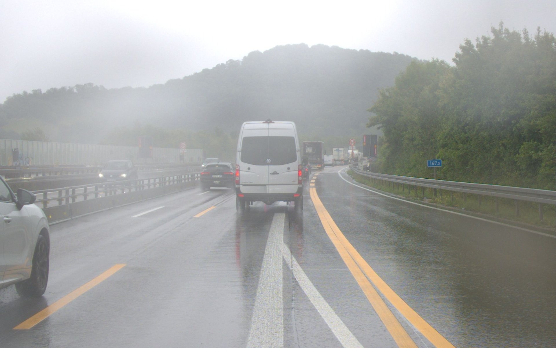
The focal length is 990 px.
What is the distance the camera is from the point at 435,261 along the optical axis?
121 ft

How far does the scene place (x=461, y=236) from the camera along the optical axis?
36.6 metres

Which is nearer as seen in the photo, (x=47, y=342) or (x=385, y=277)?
(x=47, y=342)

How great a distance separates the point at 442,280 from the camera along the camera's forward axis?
36.7m

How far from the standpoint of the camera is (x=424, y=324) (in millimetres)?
9113

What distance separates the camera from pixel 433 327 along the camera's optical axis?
8946 millimetres

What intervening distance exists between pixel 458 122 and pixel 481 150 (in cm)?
638

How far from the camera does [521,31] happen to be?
4506 centimetres

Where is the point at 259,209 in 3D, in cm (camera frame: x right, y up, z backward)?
(-47, -111, -2845)

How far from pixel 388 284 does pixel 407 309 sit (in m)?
1.94

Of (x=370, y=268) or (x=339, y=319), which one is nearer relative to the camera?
(x=339, y=319)

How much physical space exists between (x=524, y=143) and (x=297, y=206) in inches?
569

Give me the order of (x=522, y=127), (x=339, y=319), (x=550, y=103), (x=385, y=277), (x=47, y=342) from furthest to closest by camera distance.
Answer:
(x=522, y=127)
(x=550, y=103)
(x=385, y=277)
(x=339, y=319)
(x=47, y=342)

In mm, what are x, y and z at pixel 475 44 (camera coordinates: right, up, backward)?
(8945, 5594, -44463)

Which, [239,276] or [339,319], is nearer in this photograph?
[339,319]

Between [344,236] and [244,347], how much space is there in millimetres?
11382

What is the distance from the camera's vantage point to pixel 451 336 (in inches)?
338

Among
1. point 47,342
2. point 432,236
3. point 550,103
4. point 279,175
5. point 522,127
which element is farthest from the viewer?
point 522,127

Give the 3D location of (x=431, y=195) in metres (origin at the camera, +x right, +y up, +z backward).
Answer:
(6.14, -0.97, -39.24)

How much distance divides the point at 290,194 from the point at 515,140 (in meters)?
14.6

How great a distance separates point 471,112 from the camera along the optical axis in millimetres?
49675

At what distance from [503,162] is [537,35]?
5.30 metres

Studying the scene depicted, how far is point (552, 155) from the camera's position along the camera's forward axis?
1320 inches
